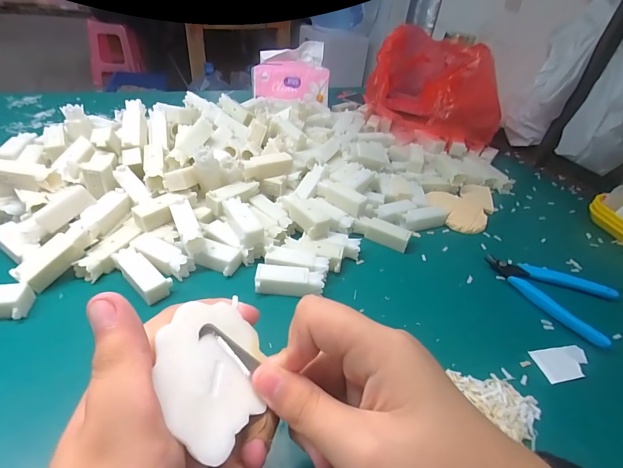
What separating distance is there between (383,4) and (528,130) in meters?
1.280

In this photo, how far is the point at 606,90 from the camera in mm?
496

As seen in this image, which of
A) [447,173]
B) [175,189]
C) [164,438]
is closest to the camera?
[164,438]

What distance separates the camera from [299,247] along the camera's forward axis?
33.9 centimetres

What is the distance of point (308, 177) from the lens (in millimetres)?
416

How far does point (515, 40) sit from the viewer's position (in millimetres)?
676

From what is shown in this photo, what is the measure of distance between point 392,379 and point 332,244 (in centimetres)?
21.5

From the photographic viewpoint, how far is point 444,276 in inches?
13.87

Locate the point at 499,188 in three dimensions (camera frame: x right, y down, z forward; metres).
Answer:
(0.278, -0.067, 0.502)

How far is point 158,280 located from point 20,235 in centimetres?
13.6

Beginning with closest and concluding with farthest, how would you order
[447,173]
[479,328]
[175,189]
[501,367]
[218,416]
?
[218,416], [501,367], [479,328], [175,189], [447,173]

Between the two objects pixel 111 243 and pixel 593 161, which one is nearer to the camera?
pixel 111 243

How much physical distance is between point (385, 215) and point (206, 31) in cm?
217.7

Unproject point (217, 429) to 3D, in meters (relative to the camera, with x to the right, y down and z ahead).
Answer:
(-0.038, 0.078, 0.135)

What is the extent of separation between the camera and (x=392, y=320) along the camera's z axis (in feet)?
0.983

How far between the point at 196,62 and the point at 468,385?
2272 mm

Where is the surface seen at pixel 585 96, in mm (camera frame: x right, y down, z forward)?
(418, -209, 518)

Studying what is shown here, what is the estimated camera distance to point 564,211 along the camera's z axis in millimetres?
475

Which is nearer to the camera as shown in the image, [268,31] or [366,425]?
[366,425]

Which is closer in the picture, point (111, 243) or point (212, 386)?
point (212, 386)

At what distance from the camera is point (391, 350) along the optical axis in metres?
0.140

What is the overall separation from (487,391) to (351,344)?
0.551 feet

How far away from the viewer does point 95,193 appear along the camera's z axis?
0.340 meters
